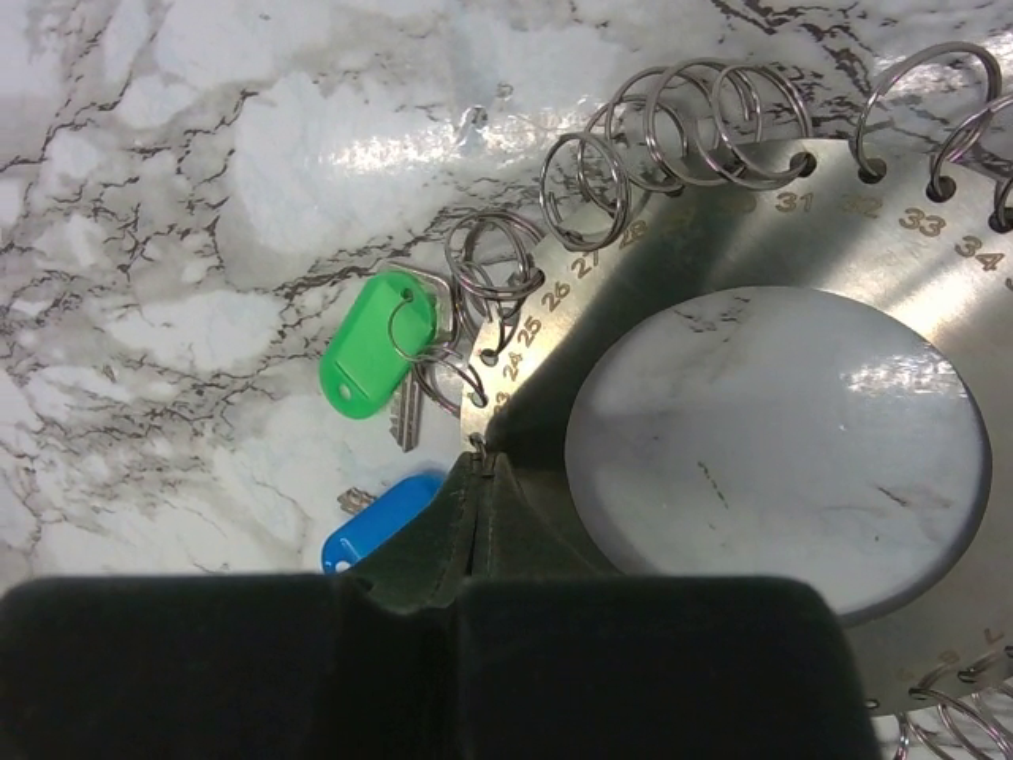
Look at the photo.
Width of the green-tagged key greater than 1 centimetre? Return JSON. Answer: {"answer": true}
